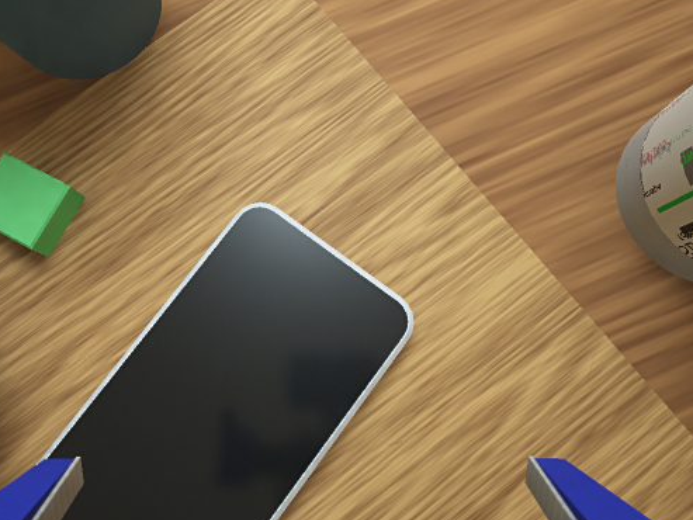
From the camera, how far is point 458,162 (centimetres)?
Around 19.4 centimetres.

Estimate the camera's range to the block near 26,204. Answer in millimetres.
Around 173 millimetres.

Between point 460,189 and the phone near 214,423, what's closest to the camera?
The phone near 214,423.

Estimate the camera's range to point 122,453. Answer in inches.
Around 6.4 inches.

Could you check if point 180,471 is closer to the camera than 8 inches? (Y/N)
Y.

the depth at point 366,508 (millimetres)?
Around 168 millimetres.

